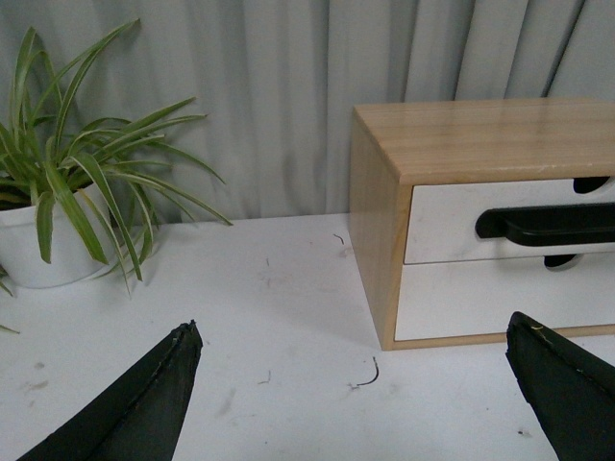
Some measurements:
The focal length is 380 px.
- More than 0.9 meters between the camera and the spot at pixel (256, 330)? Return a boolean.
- False
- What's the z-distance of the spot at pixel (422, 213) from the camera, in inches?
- 13.0 inches.
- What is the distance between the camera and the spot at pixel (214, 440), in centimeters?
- 34.0 centimeters.
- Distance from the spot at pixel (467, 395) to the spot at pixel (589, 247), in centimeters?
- 17.6 centimeters.
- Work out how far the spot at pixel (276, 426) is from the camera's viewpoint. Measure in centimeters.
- 35.0 centimeters.
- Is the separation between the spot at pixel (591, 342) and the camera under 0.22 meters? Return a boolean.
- False
